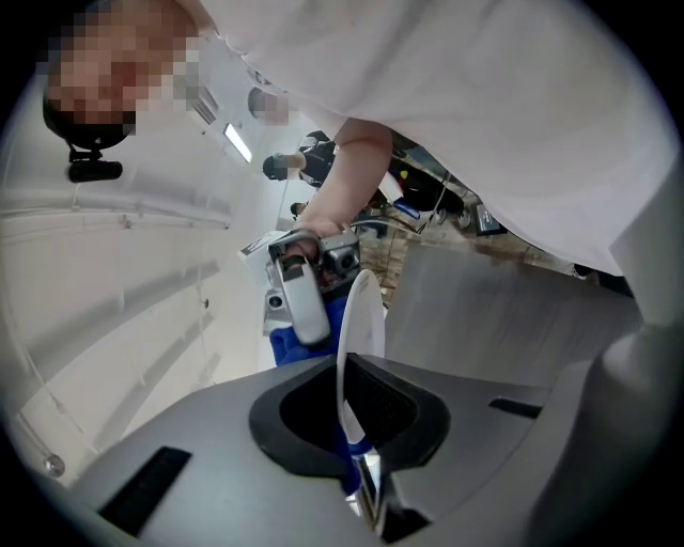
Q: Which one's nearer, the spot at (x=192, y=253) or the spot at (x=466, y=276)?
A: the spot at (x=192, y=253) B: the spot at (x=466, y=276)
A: B
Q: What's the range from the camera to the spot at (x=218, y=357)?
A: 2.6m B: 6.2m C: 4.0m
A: C
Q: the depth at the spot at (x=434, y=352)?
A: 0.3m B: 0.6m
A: B
